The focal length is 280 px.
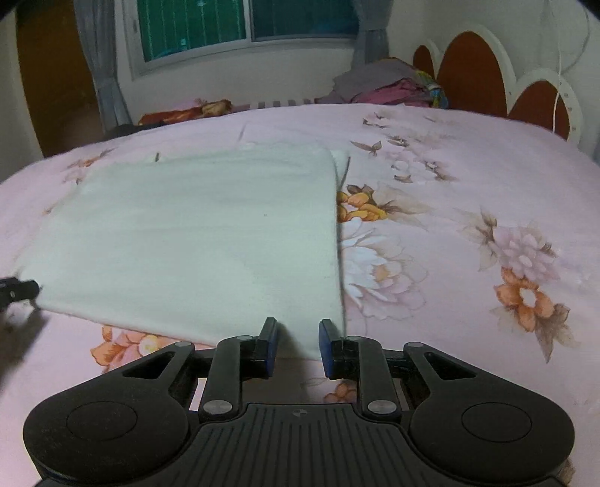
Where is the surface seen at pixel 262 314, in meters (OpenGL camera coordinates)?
(-0.023, -0.034, -0.171)

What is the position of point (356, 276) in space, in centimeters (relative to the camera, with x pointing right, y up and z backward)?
(4.0, -1.1, -19.4)

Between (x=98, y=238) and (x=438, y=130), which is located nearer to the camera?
(x=98, y=238)

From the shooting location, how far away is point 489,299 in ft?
0.560

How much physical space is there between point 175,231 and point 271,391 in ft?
0.550

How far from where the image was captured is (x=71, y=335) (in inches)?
6.11

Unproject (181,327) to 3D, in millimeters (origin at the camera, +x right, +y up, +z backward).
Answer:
(-75, -43, -164)

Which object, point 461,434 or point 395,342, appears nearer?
point 461,434

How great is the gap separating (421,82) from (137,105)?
1876mm

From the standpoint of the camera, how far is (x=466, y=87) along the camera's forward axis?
1.016 m

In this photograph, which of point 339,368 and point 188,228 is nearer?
point 339,368

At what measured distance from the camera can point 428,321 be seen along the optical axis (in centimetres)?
16.3

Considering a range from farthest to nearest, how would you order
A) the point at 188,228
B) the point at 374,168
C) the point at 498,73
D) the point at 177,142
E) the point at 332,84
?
the point at 332,84, the point at 498,73, the point at 177,142, the point at 374,168, the point at 188,228

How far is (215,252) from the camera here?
0.212m

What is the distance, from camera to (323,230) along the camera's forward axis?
22.3 centimetres

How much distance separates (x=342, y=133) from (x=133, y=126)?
114.4cm

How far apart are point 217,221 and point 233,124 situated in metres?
0.318

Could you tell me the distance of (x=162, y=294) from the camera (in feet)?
0.603

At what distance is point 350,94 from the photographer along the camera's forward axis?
1.265 m

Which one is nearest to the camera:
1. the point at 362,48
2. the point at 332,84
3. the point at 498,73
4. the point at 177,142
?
the point at 177,142

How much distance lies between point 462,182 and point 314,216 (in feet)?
0.684

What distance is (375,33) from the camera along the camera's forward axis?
135.2cm

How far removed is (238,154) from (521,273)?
350mm
